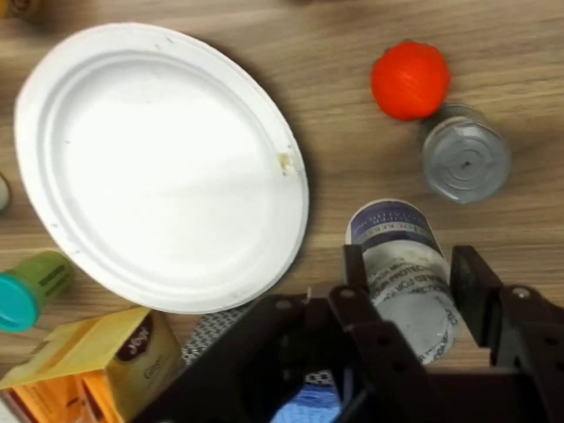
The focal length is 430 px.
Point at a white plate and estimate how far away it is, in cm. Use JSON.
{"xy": [158, 177], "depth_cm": 32.8}
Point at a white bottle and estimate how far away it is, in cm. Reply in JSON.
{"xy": [402, 252], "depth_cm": 17.8}
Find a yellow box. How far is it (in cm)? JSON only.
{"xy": [141, 361], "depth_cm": 34.2}
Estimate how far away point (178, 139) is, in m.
0.314
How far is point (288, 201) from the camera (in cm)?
30.5
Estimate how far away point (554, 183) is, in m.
0.289
